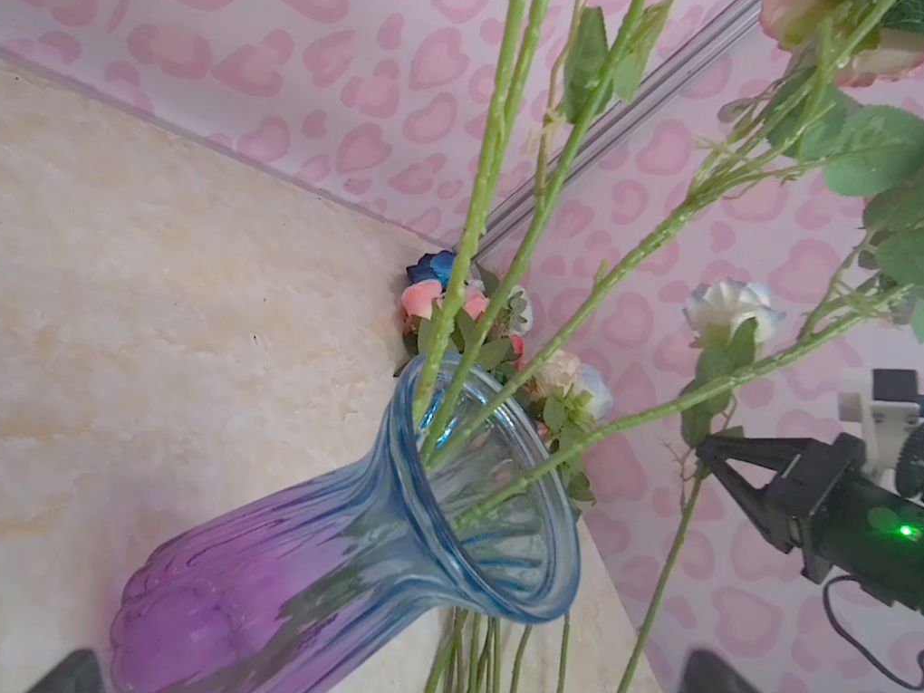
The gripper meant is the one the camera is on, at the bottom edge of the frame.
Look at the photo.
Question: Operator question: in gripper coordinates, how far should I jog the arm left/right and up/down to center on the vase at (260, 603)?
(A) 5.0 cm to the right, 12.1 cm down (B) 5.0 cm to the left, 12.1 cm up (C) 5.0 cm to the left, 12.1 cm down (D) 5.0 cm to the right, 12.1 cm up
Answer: C

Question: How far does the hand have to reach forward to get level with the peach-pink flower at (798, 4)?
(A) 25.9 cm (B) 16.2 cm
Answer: A

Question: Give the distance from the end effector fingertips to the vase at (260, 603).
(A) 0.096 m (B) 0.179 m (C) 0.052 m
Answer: B

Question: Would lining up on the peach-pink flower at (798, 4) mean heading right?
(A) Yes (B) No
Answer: A

